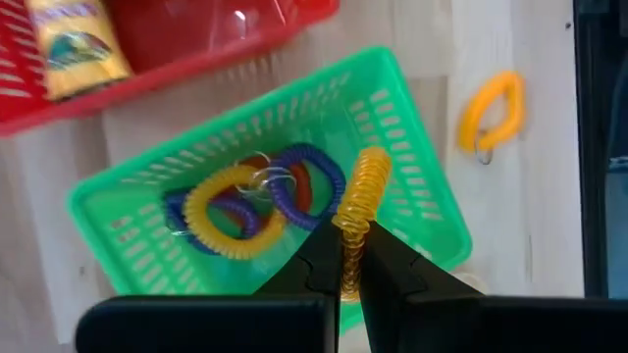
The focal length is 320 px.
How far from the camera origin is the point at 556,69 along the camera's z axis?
8.80 inches

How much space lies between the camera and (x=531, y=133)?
0.734 feet

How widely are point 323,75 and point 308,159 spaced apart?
0.182ft

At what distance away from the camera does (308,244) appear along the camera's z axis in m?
0.082

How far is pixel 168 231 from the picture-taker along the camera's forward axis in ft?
0.580

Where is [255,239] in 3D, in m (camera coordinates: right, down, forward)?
(-0.032, 0.032, 0.170)

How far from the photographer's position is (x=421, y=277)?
0.065m

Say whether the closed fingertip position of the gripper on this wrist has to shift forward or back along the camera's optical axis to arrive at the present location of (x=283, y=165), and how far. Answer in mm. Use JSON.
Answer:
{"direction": "forward", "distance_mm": 61}

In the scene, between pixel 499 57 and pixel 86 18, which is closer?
pixel 86 18

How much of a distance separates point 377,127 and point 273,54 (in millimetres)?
77

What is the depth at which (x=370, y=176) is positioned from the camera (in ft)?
0.328

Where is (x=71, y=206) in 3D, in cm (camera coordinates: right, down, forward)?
(-9.7, 1.1, 12.4)

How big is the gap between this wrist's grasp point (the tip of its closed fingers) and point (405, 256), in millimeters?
37

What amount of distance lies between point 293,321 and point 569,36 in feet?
0.944

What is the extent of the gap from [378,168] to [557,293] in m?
0.229

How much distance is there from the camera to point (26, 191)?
0.172m

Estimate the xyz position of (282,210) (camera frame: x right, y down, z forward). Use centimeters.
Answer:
(-1.8, 1.7, 17.0)

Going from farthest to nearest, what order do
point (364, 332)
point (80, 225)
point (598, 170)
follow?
point (598, 170)
point (364, 332)
point (80, 225)

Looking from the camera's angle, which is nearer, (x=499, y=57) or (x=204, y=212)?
(x=204, y=212)

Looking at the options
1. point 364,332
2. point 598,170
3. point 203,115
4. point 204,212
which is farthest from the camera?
point 598,170

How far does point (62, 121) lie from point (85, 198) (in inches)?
2.97

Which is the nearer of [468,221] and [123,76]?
[123,76]

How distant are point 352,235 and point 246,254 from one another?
0.302 ft

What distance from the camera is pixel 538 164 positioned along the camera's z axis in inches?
8.91

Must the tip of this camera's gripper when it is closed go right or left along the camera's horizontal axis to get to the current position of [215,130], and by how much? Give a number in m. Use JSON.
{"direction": "left", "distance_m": 0.053}

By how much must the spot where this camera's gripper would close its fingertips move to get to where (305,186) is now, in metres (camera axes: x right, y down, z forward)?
(-0.016, -0.015, 0.073)

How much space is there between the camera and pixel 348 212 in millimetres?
93
